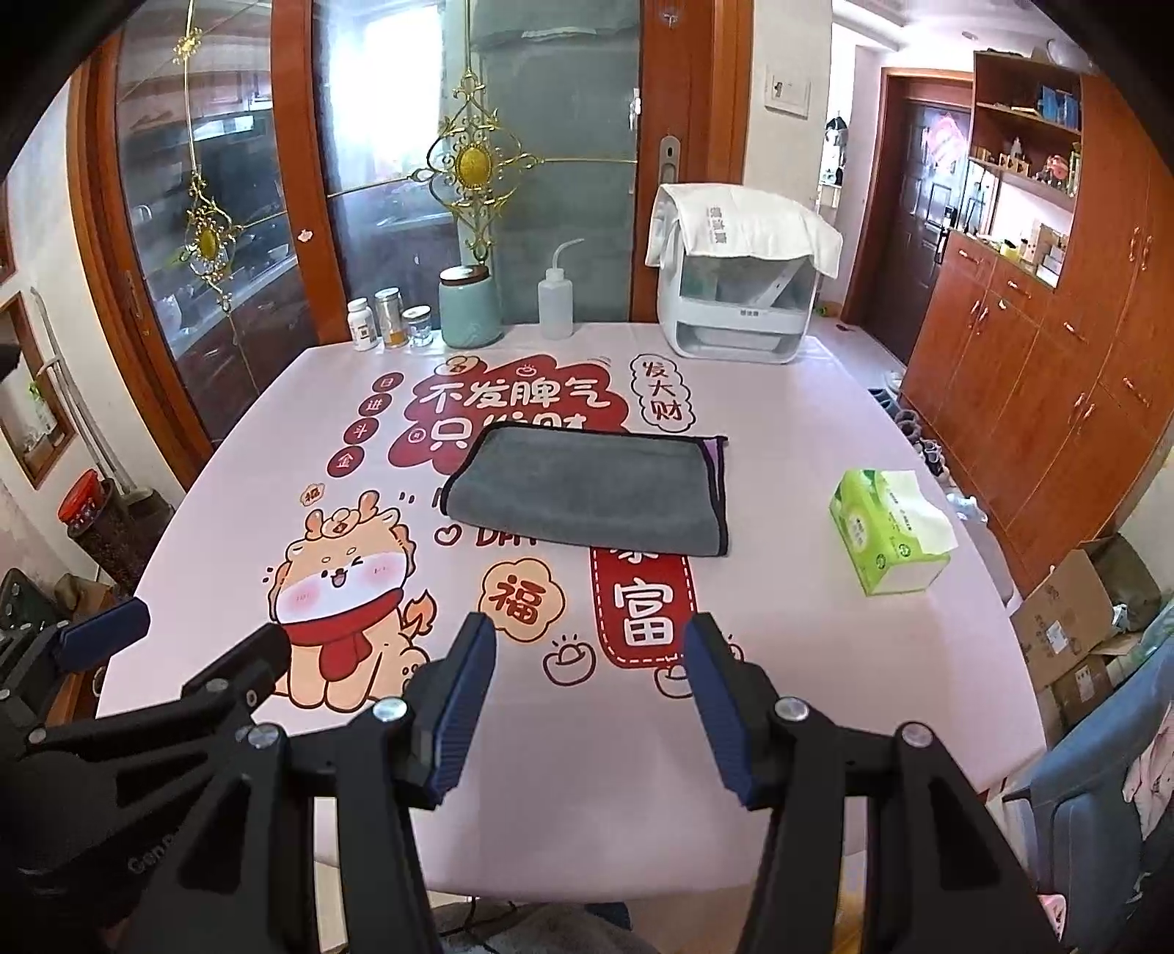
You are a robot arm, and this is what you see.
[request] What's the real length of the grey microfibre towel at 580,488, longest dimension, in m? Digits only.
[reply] 0.30
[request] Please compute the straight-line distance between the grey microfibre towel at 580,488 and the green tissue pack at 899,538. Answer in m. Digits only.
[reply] 0.35
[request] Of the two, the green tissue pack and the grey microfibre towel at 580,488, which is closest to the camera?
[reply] green tissue pack
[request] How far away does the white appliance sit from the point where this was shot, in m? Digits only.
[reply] 0.56
